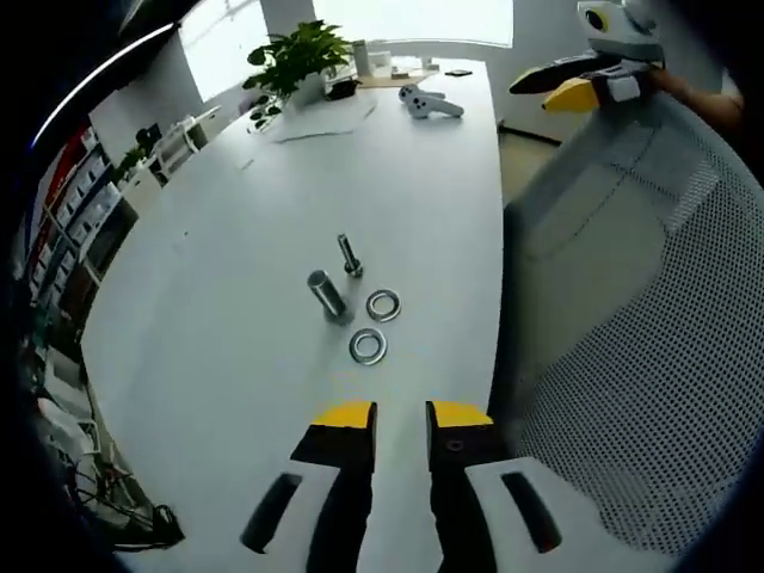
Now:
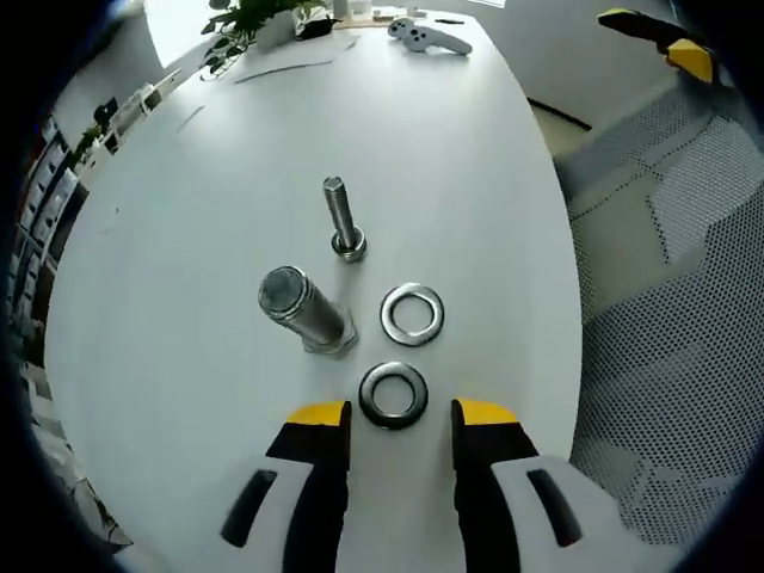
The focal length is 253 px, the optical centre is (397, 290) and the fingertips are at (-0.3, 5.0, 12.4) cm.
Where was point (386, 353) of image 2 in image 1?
[367, 324]
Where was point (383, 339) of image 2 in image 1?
[366, 316]
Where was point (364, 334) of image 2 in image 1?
[356, 313]
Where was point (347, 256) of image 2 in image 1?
[352, 273]
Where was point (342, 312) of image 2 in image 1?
[345, 301]
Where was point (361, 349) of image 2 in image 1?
[353, 321]
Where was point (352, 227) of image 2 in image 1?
[354, 259]
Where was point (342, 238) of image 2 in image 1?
[349, 264]
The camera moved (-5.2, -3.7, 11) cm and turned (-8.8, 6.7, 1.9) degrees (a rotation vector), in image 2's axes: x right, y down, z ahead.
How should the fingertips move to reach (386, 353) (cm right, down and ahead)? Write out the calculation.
Match in image 1: (367, 324)
Lens distortion: small
With the camera's turn undone = (367, 324) rotated by (8.8, -6.7, -1.9) degrees = (337, 287)
Shift in y = 287 - 353 = -66 px
Pixels from centre = 287 - 290 = -3 px
Depth = (focal length * move down - pixels from centre * move ahead) / shift = (253 * (-3.7) - (-3) * 11) / (-66) = (-936.1 - (-33)) / (-66) = -903.1 / (-66) = 13.7 cm
Right of the camera = (x - centre x) * depth / focal length = (386 - 397) * 13.7 / 253 = -0.6 cm
Down from the camera = (y - centre y) * depth / focal length = (353 - 290) * 13.7 / 253 = 3.4 cm
Offset = (right, down, depth) - fingertips = (-0.6, 3.4, 13.7) - (-0.3, 5.0, 12.4) = (-0.3, -1.6, 1.3) cm
Between the fingers? maybe
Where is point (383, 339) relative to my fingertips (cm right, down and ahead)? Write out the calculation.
Match in image 1: (366, 316)
Lens distortion: small
With the camera's turn undone = (366, 316) rotated by (8.8, -6.7, -1.9) degrees = (336, 279)
Shift in y = 279 - 339 = -60 px
Pixels from centre = 279 - 290 = -11 px
Depth = (focal length * move down - pixels from centre * move ahead) / shift = (253 * (-3.7) - (-11) * 11) / (-60) = (-936.1 - (-121)) / (-60) = -815.1 / (-60) = 13.6 cm
Right of the camera = (x - centre x) * depth / focal length = (383 - 397) * 13.6 / 253 = -0.8 cm
Down from the camera = (y - centre y) * depth / focal length = (339 - 290) * 13.6 / 253 = 2.6 cm
Offset = (right, down, depth) - fingertips = (-0.8, 2.6, 13.6) - (-0.3, 5.0, 12.4) = (-0.5, -2.4, 1.2) cm
Between the fingers? no
